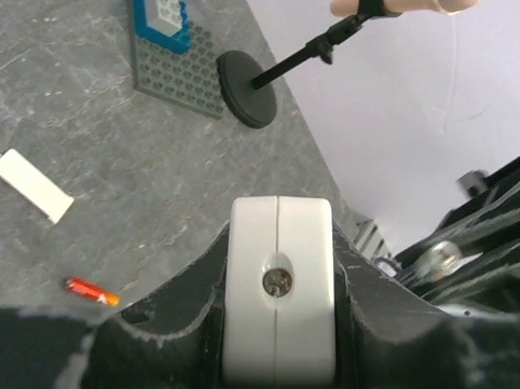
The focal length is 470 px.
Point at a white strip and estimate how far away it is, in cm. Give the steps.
Pixel: (14, 168)
Opposite edges: (0, 157), (64, 212)
Size in the image = sqrt((64 - 0)**2 + (212 - 157)**2) = 84 px
True size ~ 6.1 cm
Distance from the camera = focal length * true size / size in the image = 470 * 6.1 / 84 = 34.1 cm
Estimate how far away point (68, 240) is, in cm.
36.3
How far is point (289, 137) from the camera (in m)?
0.716
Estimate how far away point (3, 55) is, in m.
0.372
